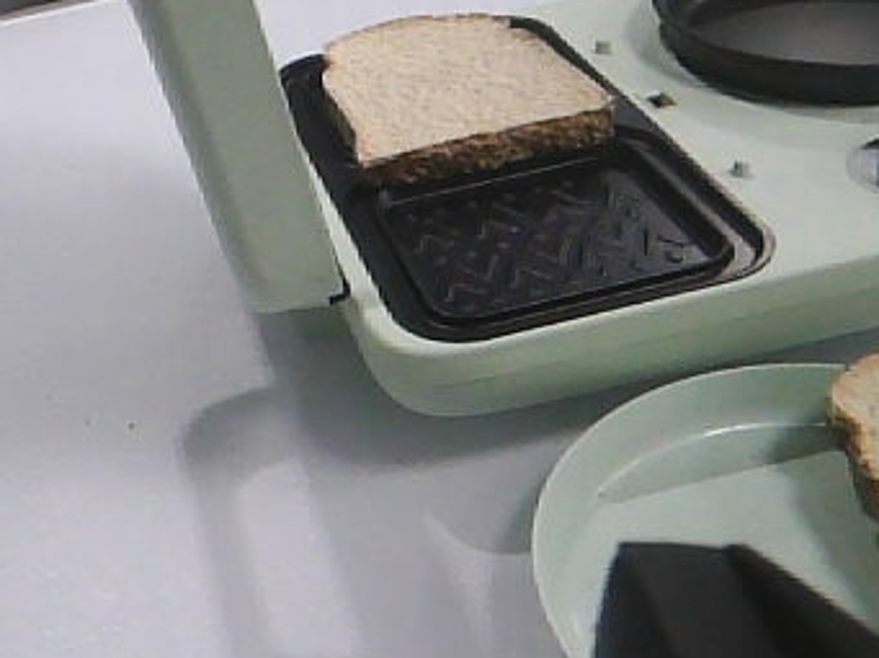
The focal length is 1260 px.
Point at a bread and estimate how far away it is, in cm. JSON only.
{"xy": [460, 94], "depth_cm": 53.7}
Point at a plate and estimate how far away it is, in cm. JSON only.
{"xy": [717, 458], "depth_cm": 43.5}
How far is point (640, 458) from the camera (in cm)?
43.4
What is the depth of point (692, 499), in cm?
42.3
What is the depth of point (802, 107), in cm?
51.4
